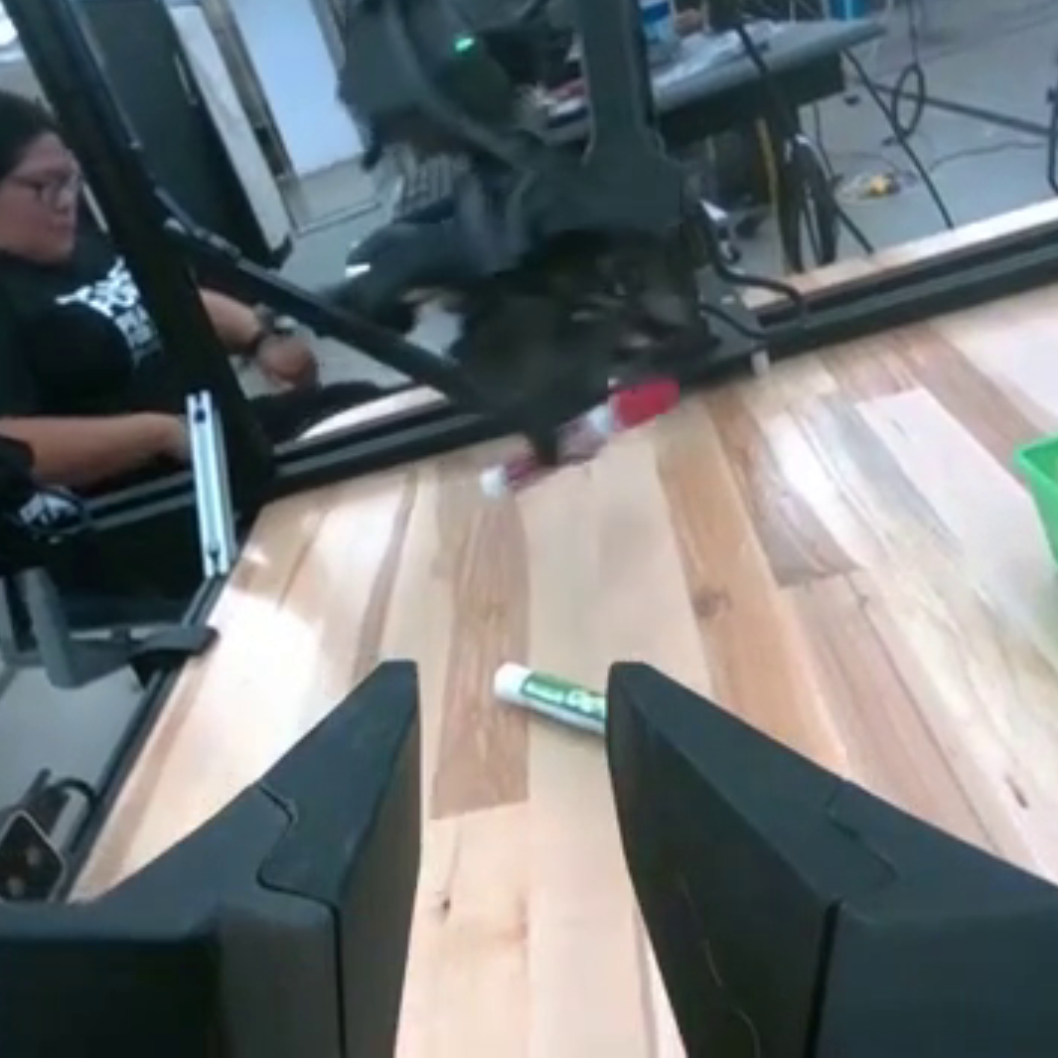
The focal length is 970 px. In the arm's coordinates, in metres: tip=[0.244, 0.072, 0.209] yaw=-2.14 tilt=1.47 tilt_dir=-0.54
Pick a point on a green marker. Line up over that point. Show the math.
Green marker: at (531, 689)
Going straight down, the gripper lands: below the image
Offset right in the image ≈ -0.020 m
Offset up in the image ≈ 0.287 m
Image right, in the arm's axes = (cos(yaw), sin(yaw)) = (cos(-2.14), sin(-2.14)) = (-0.539, -0.842)
Image up, in the arm's axes = (-sin(yaw), cos(yaw)) = (0.842, -0.539)
Move = offset right · image right + offset up · image up = -0.020 · (-0.539, -0.842) + 0.287 · (0.842, -0.539) = (0.252, -0.138) m
Target = tip + move = (0.244, 0.072) + (0.252, -0.138) = (0.496, -0.066) m
Distance to move = √(0.252² + (-0.138)²) = 0.287 m
Already lined up (within 0.02 m)? 0.287 ≥ 0.02, so no
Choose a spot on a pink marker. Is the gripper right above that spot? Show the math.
Pink marker: at (514, 478)
Going straight down, the gripper lands: below the image
Offset right in the image ≈ -0.004 m
Offset up in the image ≈ 0.377 m
Image right, in the arm's axes = (cos(yaw), sin(yaw)) = (cos(-2.14), sin(-2.14)) = (-0.539, -0.842)
Image up, in the arm's axes = (-sin(yaw), cos(yaw)) = (0.842, -0.539)
Move = offset right · image right + offset up · image up = -0.004 · (-0.539, -0.842) + 0.377 · (0.842, -0.539) = (0.320, -0.200) m
Target = tip + move = (0.244, 0.072) + (0.320, -0.200) = (0.564, -0.128) m
Distance to move = √(0.320² + (-0.200)²) = 0.377 m
Lined up (within 0.02 m)? 0.377 ≥ 0.02, so no
